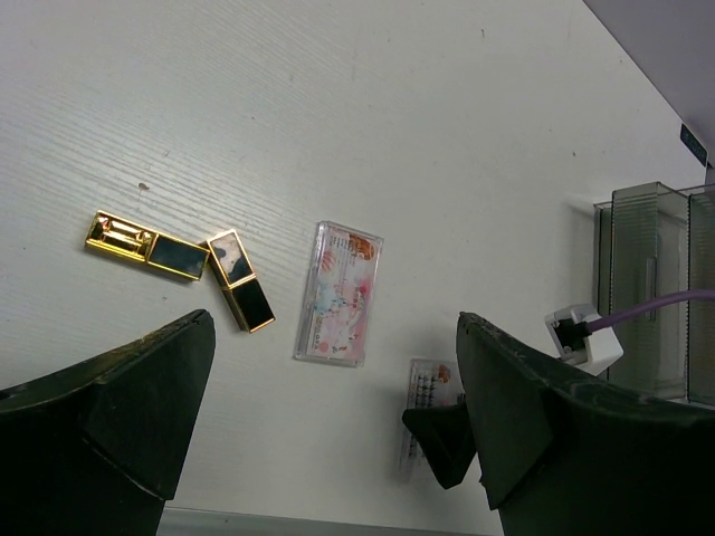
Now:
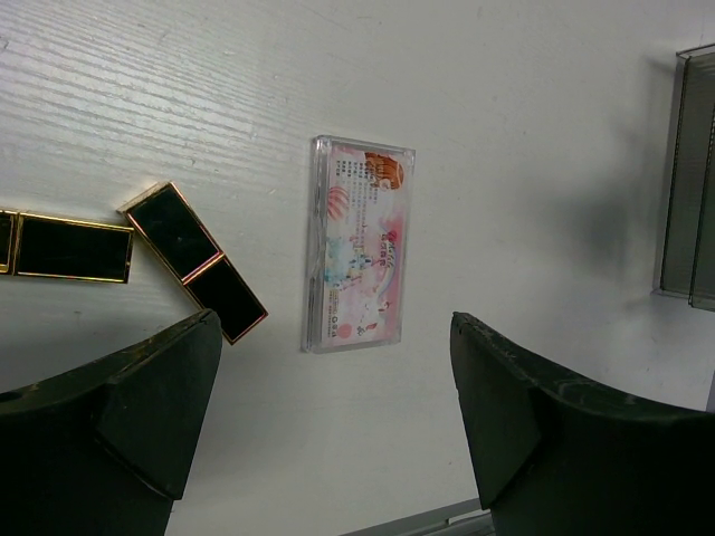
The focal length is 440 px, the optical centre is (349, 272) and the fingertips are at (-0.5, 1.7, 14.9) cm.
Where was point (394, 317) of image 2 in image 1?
[359, 346]
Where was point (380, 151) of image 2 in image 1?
[359, 235]
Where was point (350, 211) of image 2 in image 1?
[335, 268]
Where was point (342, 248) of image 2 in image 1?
[328, 290]
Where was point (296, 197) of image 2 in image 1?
[303, 255]
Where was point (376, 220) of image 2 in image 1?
[352, 277]
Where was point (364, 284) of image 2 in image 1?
[340, 317]
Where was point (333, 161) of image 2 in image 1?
[328, 236]
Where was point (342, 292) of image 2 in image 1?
[325, 319]
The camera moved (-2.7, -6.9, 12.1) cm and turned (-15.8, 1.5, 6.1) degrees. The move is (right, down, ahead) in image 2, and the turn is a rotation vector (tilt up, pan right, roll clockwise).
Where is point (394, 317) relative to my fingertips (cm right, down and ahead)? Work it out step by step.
In image 1: (359, 346)
Lens distortion: small
With the camera's turn undone = (359, 346) rotated by (15.8, -1.5, -6.1) degrees = (349, 223)
Disparity in y = 223 - 317 = -94 px
Pixels from centre = 223 - 272 = -49 px
Depth = (focal length * move down - pixels from centre * move ahead) / disparity = (440 * (-6.9) - (-49) * 12.1) / (-94) = (-3036 - (-592.9)) / (-94) = -2443.1 / (-94) = 26.0 cm
Right of the camera = (x - centre x) * depth / focal length = (394 - 349) * 26.0 / 440 = 2.7 cm
Down from the camera = (y - centre y) * depth / focal length = (317 - 272) * 26.0 / 440 = 2.7 cm
Offset = (right, down, depth) - fingertips = (2.7, 2.7, 26.0) - (-0.5, 1.7, 14.9) = (3.2, 1.0, 11.1) cm
Between the fingers? no
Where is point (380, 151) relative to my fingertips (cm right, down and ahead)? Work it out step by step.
In image 1: (359, 235)
Lens distortion: small
With the camera's turn undone = (359, 235) rotated by (15.8, -1.5, -6.1) degrees = (337, 107)
Disparity in y = 107 - 151 = -44 px
Pixels from centre = 107 - 272 = -165 px
Depth = (focal length * move down - pixels from centre * move ahead) / disparity = (440 * (-6.9) - (-165) * 12.1) / (-44) = (-3036 - (-1996.5)) / (-44) = -1039.5 / (-44) = 23.6 cm
Right of the camera = (x - centre x) * depth / focal length = (380 - 349) * 23.6 / 440 = 1.7 cm
Down from the camera = (y - centre y) * depth / focal length = (151 - 272) * 23.6 / 440 = -6.5 cm
Offset = (right, down, depth) - fingertips = (1.7, -6.5, 23.6) - (-0.5, 1.7, 14.9) = (2.2, -8.2, 8.7) cm
Between the fingers? no
